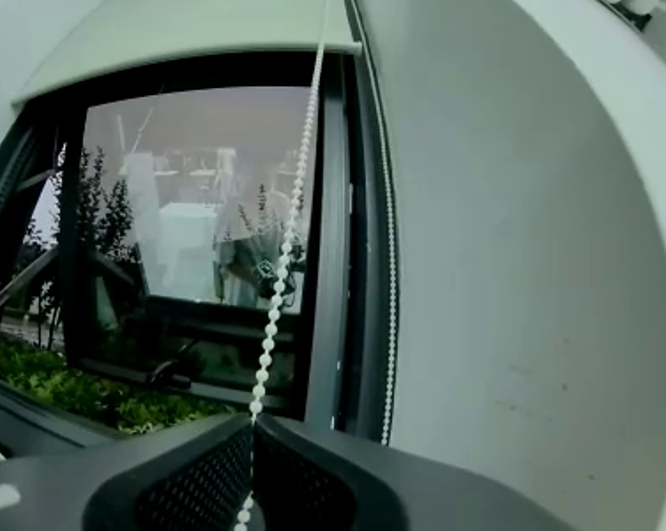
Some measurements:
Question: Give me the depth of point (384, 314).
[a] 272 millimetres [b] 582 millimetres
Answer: a

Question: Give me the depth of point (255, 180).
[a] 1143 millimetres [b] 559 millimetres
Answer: b

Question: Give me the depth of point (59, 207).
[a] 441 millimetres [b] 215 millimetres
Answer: a

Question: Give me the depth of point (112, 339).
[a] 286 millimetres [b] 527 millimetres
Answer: b

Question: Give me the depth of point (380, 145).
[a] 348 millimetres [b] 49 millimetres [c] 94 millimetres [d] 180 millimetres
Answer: a

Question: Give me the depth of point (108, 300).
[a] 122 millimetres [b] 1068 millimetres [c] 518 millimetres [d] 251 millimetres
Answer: c

